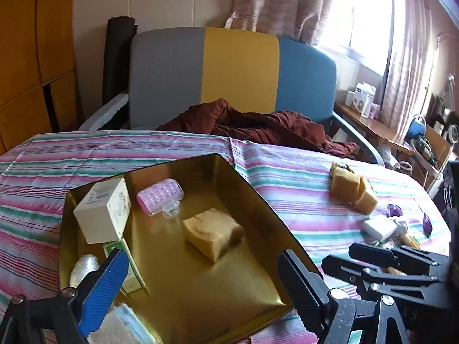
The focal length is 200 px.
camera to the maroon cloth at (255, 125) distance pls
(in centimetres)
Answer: It's 61.4 centimetres away.
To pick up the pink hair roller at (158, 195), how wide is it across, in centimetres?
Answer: The pink hair roller at (158, 195): about 7.0 centimetres.
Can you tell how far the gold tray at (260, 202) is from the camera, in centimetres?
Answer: 27.8 centimetres.
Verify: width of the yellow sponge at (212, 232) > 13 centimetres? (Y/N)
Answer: N
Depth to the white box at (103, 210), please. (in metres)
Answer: Depth: 0.217 metres.
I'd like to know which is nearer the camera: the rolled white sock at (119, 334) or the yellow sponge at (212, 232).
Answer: The rolled white sock.
